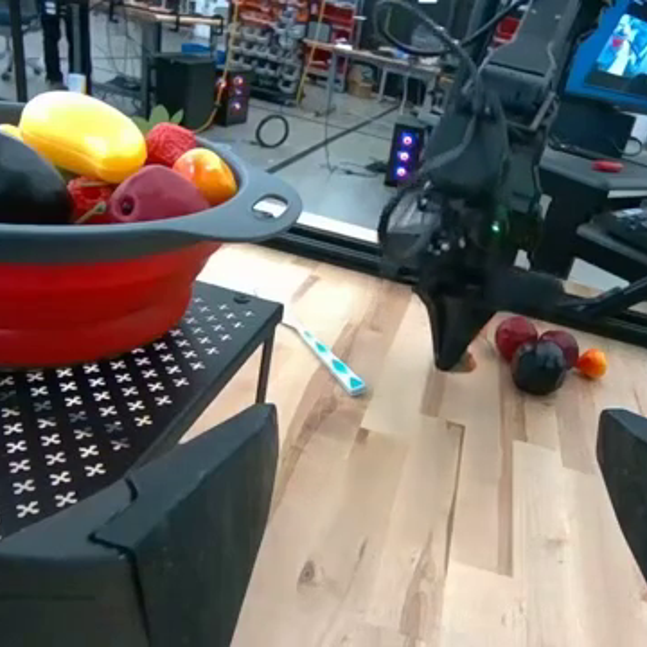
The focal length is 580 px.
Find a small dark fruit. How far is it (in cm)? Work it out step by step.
Pixel: (540, 358)
Edges: (513, 367), (567, 367)
Span in the image = 567 - 513 = 54 px
Actual span ≈ 4.3 cm
Depth = focal length × actual span / span in the image = 580 × 4.3 / 54 = 46.2 cm
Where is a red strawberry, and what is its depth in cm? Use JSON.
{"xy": [169, 137], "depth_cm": 29.1}
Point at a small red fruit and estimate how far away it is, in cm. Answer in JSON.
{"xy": [516, 331], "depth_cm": 51.4}
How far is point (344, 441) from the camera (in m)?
0.384
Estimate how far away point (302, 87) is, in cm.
370.8
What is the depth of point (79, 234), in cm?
18.6
